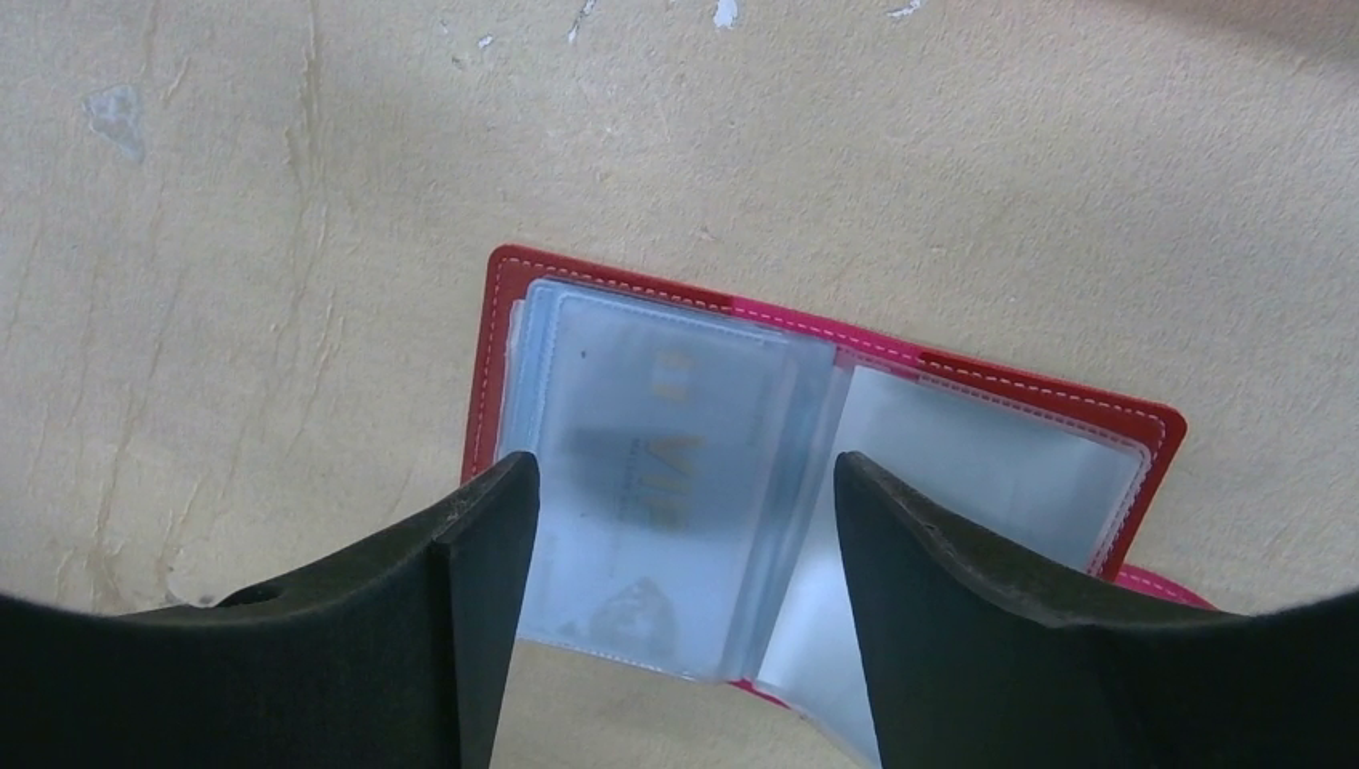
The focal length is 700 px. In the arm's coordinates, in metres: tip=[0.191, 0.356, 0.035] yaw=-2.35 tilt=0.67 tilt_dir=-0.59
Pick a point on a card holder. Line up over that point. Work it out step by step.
Card holder: at (978, 465)
Where the gripper would land: (695, 446)
Gap right in the picture ≈ 0.064 m
Gap up in the picture ≈ -0.004 m
Picture right, in the arm's axes = (cos(yaw), sin(yaw)) = (cos(-2.35), sin(-2.35)) = (-0.703, -0.711)
Picture up, in the arm's axes = (-sin(yaw), cos(yaw)) = (0.711, -0.703)
Move = gap right * picture right + gap up * picture up = 0.064 * (-0.703, -0.711) + (-0.004) * (0.711, -0.703) = (-0.048, -0.043) m
New position = tip + move = (0.191, 0.356) + (-0.048, -0.043) = (0.143, 0.313) m
Distance to move = sqrt((-0.048)^2 + (-0.043)^2) = 0.064 m
Already lined up (within 0.02 m)? 0.064 >= 0.02, so no
